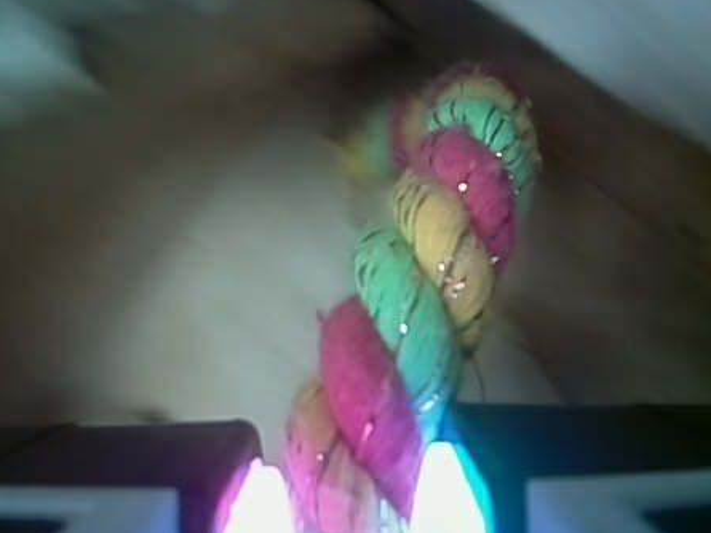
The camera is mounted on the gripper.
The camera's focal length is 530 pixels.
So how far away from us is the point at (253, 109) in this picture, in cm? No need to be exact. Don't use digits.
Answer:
Seventeen centimetres
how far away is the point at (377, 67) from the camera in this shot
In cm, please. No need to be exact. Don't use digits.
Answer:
Seventeen centimetres
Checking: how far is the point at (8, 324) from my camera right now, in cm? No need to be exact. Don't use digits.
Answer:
Sixteen centimetres
